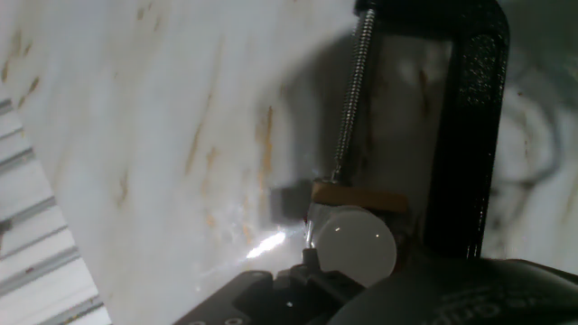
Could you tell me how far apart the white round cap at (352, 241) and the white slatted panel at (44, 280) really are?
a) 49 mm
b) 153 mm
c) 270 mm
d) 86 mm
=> c
